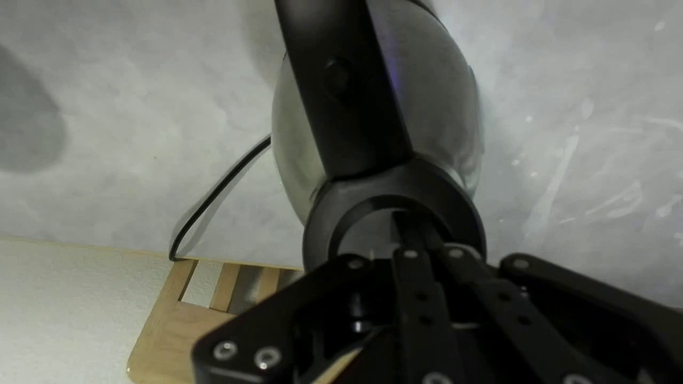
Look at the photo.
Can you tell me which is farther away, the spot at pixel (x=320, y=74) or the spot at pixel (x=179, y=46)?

the spot at pixel (x=179, y=46)

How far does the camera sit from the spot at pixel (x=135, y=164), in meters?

~0.45 m

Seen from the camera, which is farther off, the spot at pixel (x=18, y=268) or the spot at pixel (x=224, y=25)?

the spot at pixel (x=18, y=268)

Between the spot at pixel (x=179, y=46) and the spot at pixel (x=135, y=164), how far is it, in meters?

~0.16 m

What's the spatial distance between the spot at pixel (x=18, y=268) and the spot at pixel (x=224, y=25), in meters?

~0.55 m

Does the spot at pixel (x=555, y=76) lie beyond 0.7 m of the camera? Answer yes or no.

no

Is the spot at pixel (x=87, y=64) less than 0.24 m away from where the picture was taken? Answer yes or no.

no

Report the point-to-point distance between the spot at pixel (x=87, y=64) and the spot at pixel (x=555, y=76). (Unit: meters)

~0.46 m

